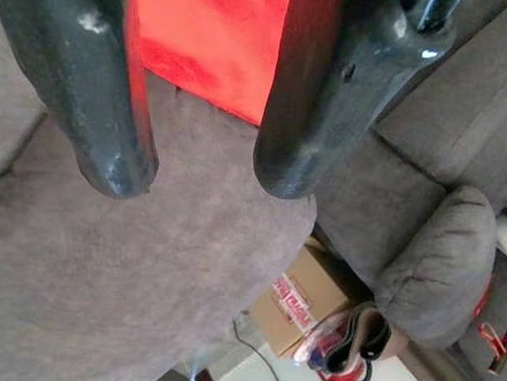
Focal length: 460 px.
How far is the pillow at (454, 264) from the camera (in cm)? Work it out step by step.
True span ≈ 27.4 cm
Edges: (401, 328), (495, 218)
Apparent span = sqrt((495 - 401)^2 + (328 - 218)^2) = 145 px
Distance = focal length * true span / apparent span = 460 * 27.4 / 145 = 86.9 cm
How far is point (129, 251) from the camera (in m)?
0.36
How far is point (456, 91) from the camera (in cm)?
90.2
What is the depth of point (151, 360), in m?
0.44
